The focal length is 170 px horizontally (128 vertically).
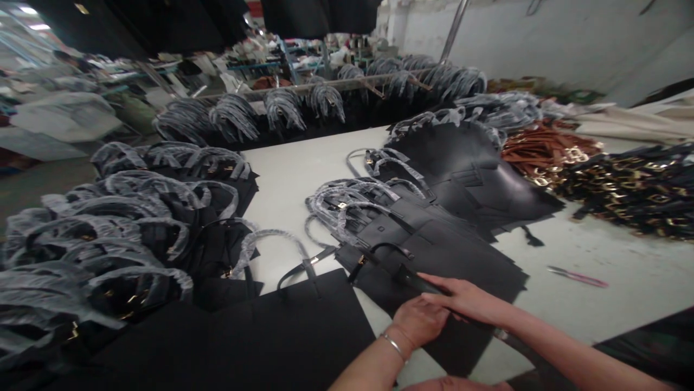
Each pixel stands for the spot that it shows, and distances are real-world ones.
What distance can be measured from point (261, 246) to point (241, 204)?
249 mm

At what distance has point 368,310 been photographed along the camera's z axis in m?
0.40

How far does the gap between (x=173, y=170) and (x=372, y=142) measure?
892 millimetres

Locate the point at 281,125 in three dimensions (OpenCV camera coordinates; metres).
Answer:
(-0.404, -0.587, 1.031)

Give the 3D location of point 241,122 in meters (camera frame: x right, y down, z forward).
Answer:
(-0.614, -0.570, 0.973)

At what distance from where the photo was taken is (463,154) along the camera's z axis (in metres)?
0.60

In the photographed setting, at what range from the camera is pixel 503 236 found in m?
0.49

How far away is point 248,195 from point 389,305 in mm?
681

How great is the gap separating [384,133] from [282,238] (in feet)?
2.85

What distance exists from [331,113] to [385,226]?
119.4 centimetres

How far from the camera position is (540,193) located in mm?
597

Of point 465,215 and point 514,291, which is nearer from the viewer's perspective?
point 514,291

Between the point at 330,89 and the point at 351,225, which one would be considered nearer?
the point at 351,225

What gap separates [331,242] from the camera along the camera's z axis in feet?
1.74

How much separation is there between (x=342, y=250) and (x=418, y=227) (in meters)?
0.24

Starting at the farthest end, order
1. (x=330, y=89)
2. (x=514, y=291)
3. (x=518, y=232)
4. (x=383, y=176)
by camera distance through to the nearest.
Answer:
(x=330, y=89)
(x=383, y=176)
(x=518, y=232)
(x=514, y=291)

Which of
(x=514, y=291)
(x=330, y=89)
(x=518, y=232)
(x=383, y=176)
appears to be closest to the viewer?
(x=514, y=291)

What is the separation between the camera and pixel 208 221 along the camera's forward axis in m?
0.54

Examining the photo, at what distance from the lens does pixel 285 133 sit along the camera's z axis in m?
1.08

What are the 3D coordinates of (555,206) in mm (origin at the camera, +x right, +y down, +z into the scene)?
(703, 38, 577)

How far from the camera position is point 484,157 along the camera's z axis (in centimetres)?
58.4

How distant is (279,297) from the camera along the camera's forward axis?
428mm
